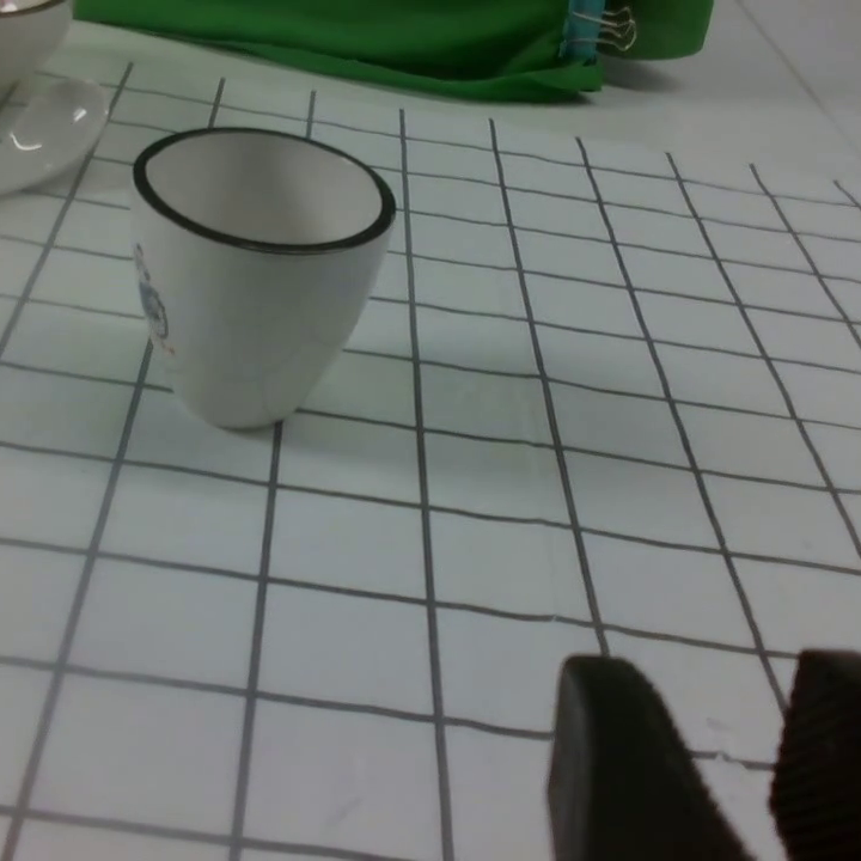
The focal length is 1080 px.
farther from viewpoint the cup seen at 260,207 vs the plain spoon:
The plain spoon.
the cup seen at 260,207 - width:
6.8 cm.
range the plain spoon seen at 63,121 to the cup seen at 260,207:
14.6 cm.
